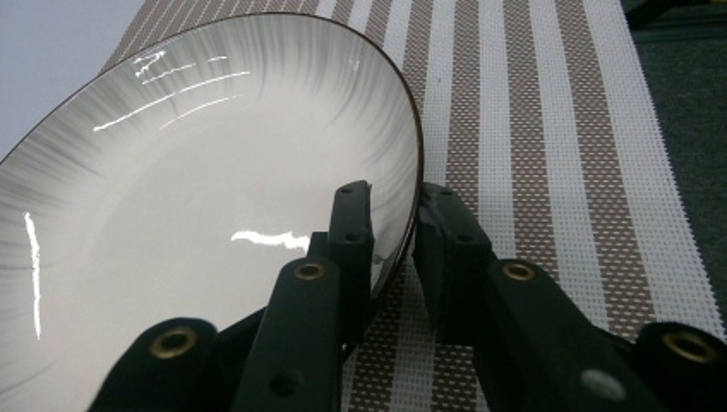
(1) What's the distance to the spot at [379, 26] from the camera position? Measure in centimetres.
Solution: 19.0 centimetres.
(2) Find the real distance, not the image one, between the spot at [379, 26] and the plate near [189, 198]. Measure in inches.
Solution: 4.9 inches.
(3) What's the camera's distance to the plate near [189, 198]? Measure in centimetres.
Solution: 16.2 centimetres.
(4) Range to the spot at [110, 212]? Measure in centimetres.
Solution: 16.9 centimetres.
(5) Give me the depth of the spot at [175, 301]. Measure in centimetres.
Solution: 13.1 centimetres.
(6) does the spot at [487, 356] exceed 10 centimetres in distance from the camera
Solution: No.
